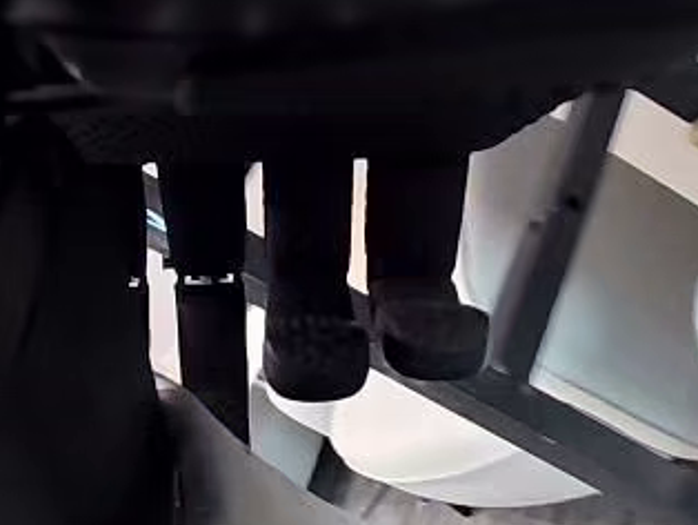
Question: When you look at this photo, can you tell me which of the two, the spot at (563, 32) or the spot at (481, 319), is positioned farther away from the camera that took it?
Answer: the spot at (481, 319)

Question: Range to the spot at (276, 348) (centimetres)?
Answer: 12.5 centimeters

Question: Quick one: how much further out is the spot at (563, 225) than the spot at (141, 328) (centimetres)?
Answer: 36.3 centimeters

Question: How far would I have to move to get from the spot at (563, 32) to the spot at (481, 319) in a straight line (centimetres)?
Answer: 8.4 centimeters

Question: So how far is the spot at (141, 328) from the spot at (205, 132) (centimetres)?
Answer: 2.2 centimeters

Question: Based on this photo, what's the distance between the spot at (563, 225) and the spot at (207, 292) (centimetres)?
Answer: 33.5 centimeters

Question: camera to the spot at (207, 292) distance pls
(Unit: centimetres)
Answer: 13.6 centimeters

